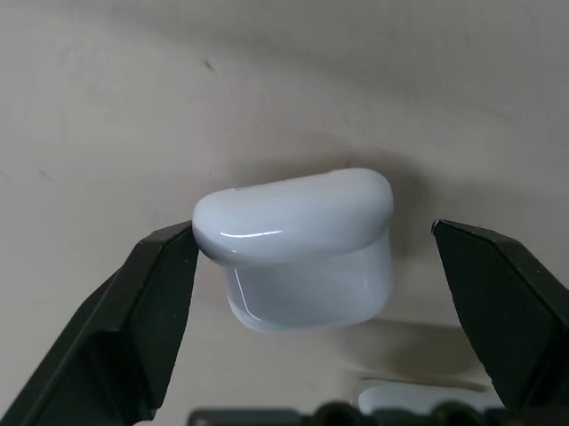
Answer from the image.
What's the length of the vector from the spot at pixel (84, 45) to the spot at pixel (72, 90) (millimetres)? That's roughly 13 mm.
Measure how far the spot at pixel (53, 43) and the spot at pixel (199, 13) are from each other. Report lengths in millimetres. The distance is about 43 mm.
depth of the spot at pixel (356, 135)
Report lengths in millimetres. I'd estimate 97 mm.
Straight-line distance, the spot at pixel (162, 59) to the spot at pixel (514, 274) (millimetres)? Straight line: 99 mm.
